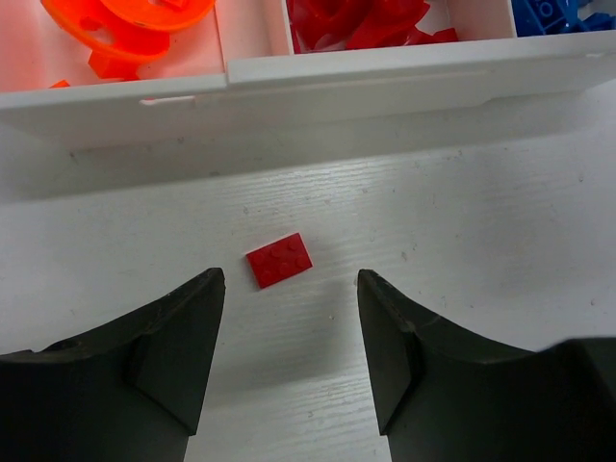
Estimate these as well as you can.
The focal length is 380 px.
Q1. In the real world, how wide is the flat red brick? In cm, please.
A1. 1.6 centimetres.

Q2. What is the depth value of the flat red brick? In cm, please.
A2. 15.6 centimetres.

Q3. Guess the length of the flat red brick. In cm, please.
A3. 2.4 centimetres.

